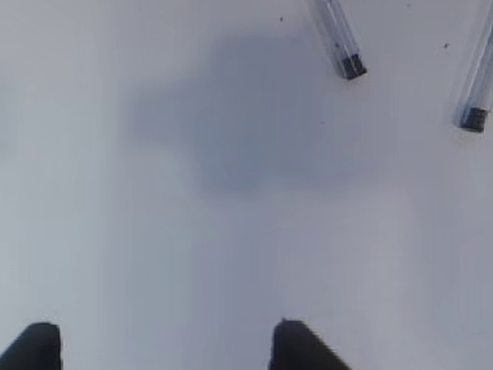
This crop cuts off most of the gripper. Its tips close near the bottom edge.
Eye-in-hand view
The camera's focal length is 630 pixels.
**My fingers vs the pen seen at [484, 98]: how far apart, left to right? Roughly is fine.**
Right: 5 in.

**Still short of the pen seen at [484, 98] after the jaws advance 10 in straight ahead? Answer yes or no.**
No.

